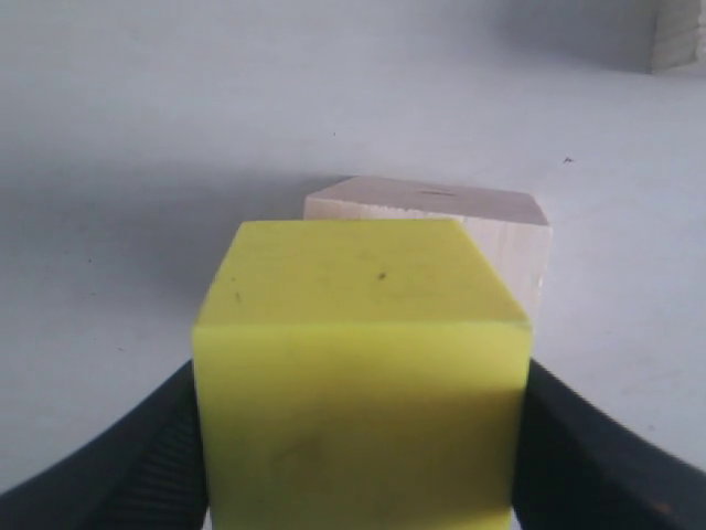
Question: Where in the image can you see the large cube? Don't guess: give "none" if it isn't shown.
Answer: (487,221)

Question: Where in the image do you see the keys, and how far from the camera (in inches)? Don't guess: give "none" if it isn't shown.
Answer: none

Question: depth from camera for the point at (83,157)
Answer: 11.6 inches

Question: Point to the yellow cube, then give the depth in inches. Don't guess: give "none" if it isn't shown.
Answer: (360,375), 3.5 inches

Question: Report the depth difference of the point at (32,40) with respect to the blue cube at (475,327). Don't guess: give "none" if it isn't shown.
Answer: none

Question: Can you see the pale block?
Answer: yes

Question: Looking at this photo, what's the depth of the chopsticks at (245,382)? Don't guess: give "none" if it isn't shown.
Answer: none

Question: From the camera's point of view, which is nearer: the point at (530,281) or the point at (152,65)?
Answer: the point at (530,281)

